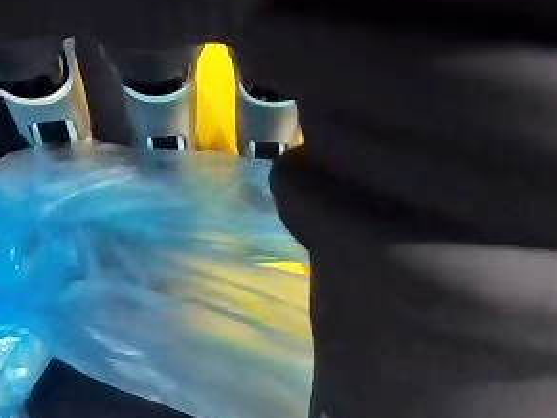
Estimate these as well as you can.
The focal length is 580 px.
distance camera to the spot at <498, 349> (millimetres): 60
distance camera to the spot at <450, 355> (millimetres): 63
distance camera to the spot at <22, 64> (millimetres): 124
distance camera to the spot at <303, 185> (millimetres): 69
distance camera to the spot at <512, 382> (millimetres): 63
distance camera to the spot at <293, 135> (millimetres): 167
